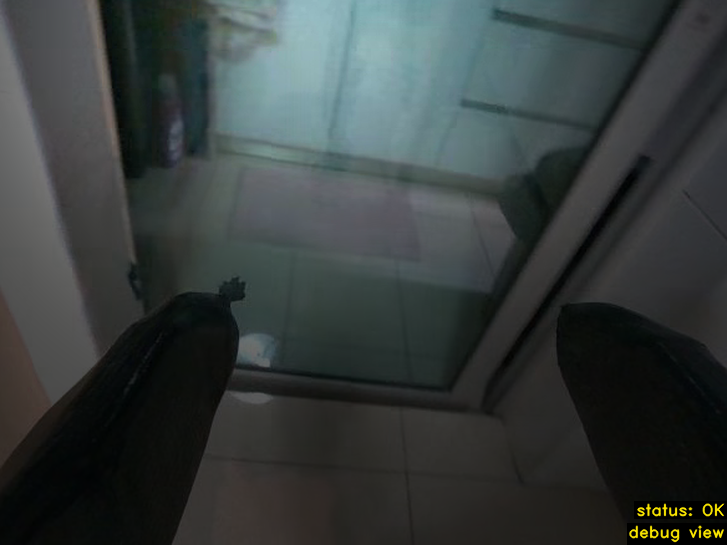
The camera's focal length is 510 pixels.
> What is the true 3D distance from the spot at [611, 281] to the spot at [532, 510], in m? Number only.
0.411
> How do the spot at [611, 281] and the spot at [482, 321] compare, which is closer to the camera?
spot at [611, 281]
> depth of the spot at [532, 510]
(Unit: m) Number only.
0.855
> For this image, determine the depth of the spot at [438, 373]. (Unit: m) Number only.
1.038
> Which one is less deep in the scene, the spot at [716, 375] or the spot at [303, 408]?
spot at [716, 375]
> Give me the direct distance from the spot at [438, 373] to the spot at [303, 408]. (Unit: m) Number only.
0.293
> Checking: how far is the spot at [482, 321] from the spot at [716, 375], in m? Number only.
0.869
